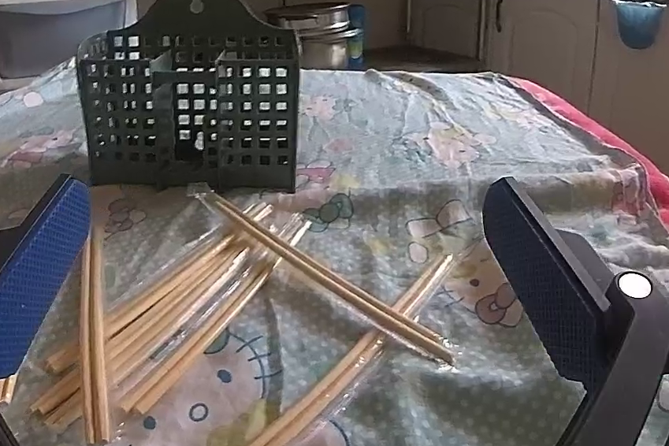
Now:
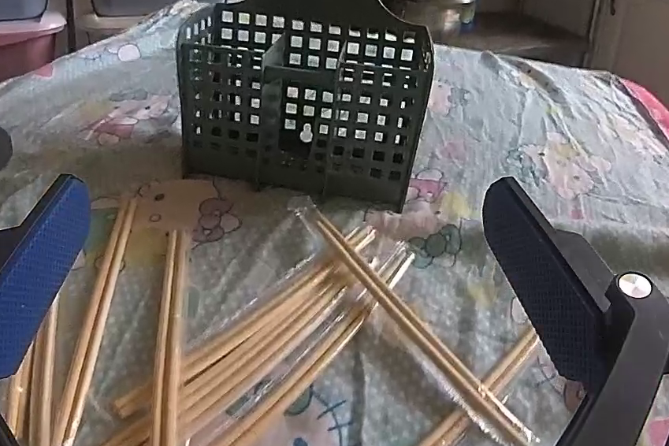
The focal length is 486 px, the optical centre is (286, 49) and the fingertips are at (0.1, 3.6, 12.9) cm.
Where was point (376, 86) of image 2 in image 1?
[251, 78]
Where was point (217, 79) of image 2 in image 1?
[113, 89]
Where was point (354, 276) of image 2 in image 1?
[255, 240]
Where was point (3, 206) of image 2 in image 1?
out of view
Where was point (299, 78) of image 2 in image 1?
[187, 79]
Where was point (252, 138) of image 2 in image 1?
[150, 142]
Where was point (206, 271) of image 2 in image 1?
[120, 253]
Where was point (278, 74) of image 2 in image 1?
[167, 78]
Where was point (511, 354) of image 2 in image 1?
[414, 286]
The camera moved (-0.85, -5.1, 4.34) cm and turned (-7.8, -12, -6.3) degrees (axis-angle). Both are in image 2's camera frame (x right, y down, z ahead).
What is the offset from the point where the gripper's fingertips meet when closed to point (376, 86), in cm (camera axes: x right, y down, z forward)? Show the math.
Same point in image 1: (251, 78)
Lens distortion: small
Corrected for the turn = (251, 78) rotated by (7.8, 12, 6.3) degrees = (354, 13)
Shift in y = 13 − 86 = -73 px
Pixels from centre = 13 − 49 = -36 px
Depth = (focal length × move down − pixels from centre × move ahead) / shift = (486 × (-5.1) − (-36) × 4.34) / (-73) = (-2478.6 − (-156.24)) / (-73) = -2322.36 / (-73) = 31.8 cm
Right of the camera = (x − centre x) × depth / focal length = (376 − 286) × 31.8 / 486 = 5.9 cm
Down from the camera = (y − centre y) × depth / focal length = (86 − 49) × 31.8 / 486 = 2.4 cm
Offset = (right, down, depth) − fingertips = (5.9, 2.4, 31.8) − (0.1, 3.6, 12.9) = (5.8, -1.2, 18.9) cm
Would closing now pinch that exact spot? no
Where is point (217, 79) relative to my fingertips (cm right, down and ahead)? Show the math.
Same point in image 1: (113, 89)
Lens distortion: small
Corrected for the turn = (113, 89) rotated by (7.8, 12, 6.3) degrees = (222, 9)
Shift in y = 9 − 79 = -70 px
Pixels from centre = 9 − 49 = -40 px
Depth = (focal length × move down − pixels from centre × move ahead) / shift = (486 × (-5.1) − (-40) × 4.34) / (-70) = (-2478.6 − (-173.6)) / (-70) = -2305 / (-70) = 32.9 cm
Right of the camera = (x − centre x) × depth / focal length = (217 − 286) × 32.9 / 486 = -4.7 cm
Down from the camera = (y − centre y) × depth / focal length = (79 − 49) × 32.9 / 486 = 2.0 cm
Offset = (right, down, depth) − fingertips = (-4.7, 2.0, 32.9) − (0.1, 3.6, 12.9) = (-4.8, -1.6, 20.0) cm
Would closing now pinch that exact spot? no
